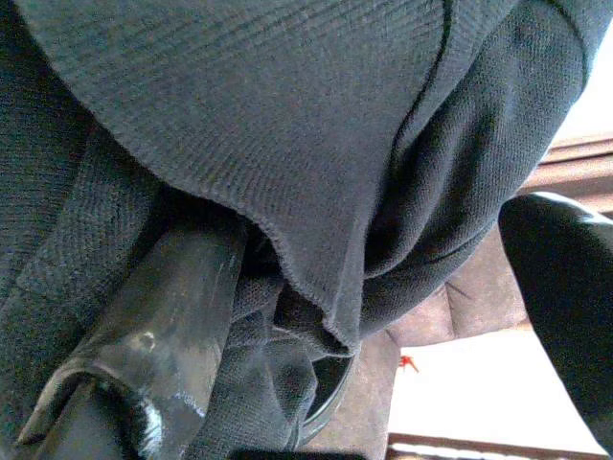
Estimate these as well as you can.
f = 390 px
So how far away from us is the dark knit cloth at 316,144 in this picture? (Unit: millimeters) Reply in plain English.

From where the picture was taken, the dark knit cloth at 316,144 is about 65 millimeters away.

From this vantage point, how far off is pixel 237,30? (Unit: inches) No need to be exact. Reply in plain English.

Pixel 237,30 sits 2 inches from the camera.

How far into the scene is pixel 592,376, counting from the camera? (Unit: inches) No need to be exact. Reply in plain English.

Measured from the camera, pixel 592,376 is 3 inches away.

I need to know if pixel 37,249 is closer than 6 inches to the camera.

yes

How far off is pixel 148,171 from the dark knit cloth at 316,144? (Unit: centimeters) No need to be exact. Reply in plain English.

The distance of the dark knit cloth at 316,144 from pixel 148,171 is about 3 centimeters.

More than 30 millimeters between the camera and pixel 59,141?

yes

